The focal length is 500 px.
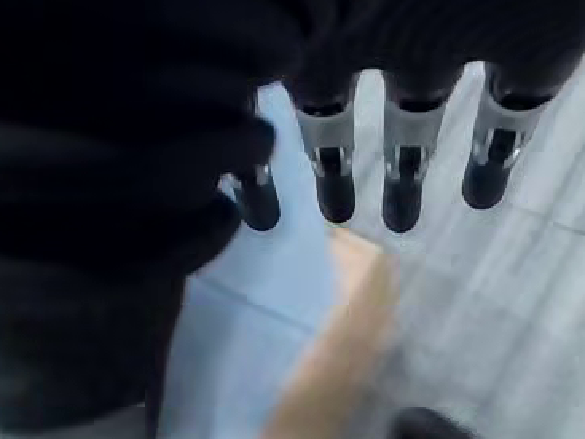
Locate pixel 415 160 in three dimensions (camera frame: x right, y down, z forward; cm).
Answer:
(3.7, -1.7, 15.5)

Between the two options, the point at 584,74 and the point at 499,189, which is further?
the point at 584,74

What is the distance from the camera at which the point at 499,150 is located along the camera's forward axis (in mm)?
147

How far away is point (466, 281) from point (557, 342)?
123mm

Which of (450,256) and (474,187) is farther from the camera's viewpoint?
(450,256)

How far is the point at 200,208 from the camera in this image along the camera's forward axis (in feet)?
0.23

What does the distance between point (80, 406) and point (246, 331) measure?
0.705 ft

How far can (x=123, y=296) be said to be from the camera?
0.224 ft

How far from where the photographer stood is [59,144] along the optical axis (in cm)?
5.7

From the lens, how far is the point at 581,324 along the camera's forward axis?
0.54m

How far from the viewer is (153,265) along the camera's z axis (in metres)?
0.07

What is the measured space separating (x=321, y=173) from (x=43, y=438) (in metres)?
0.12

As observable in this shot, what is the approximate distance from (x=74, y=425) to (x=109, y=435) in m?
0.01

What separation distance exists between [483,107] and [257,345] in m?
0.22

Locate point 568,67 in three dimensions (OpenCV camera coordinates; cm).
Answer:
(5.4, -2.9, 10.1)

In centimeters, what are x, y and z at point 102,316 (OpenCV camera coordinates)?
(-2.6, 1.4, 7.0)

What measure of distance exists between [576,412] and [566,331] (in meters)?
0.09

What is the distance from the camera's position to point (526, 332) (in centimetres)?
55.4

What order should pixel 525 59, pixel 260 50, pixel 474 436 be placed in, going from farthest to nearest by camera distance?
pixel 474 436 → pixel 525 59 → pixel 260 50

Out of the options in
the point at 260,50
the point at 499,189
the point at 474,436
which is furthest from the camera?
the point at 474,436

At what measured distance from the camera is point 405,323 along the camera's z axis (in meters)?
0.60

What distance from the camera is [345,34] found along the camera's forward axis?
0.09 meters

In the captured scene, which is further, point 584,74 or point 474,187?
point 584,74
